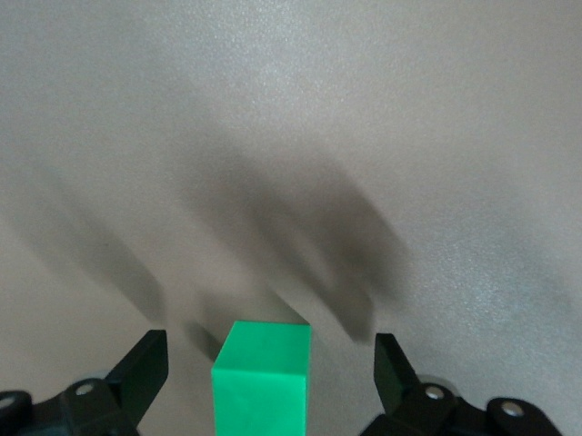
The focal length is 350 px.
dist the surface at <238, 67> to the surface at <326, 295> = 3.8 in.
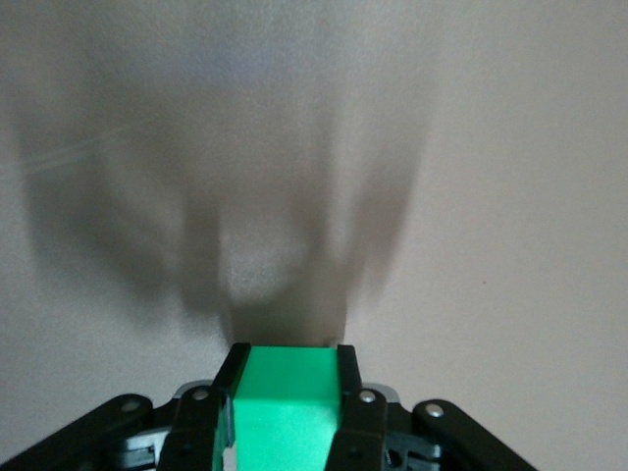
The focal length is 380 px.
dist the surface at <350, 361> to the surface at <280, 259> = 1.9 in.
